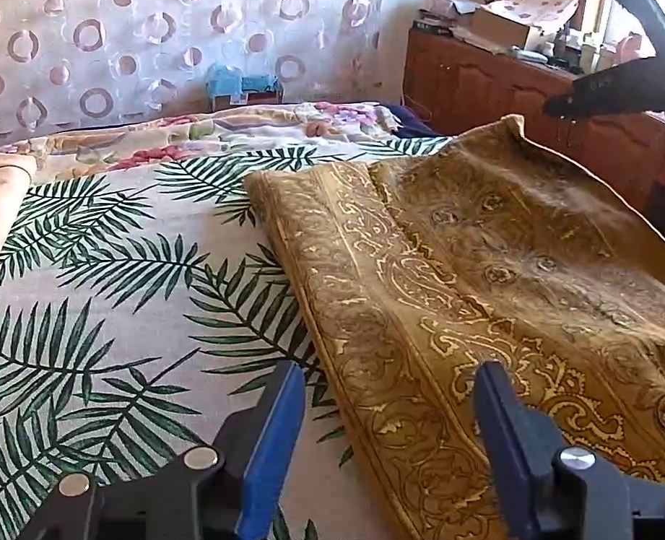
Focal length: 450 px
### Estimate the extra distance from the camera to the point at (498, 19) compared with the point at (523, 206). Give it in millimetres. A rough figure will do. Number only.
1334

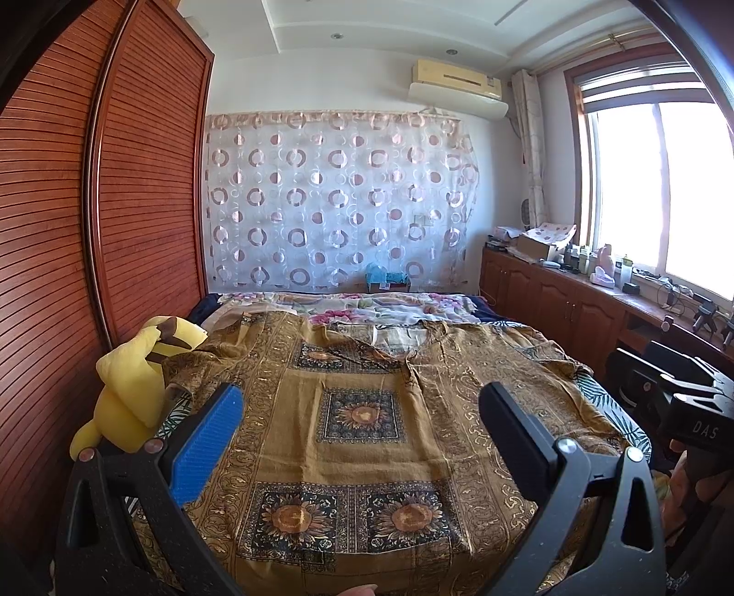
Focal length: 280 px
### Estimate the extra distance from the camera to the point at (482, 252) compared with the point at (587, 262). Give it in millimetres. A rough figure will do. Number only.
858

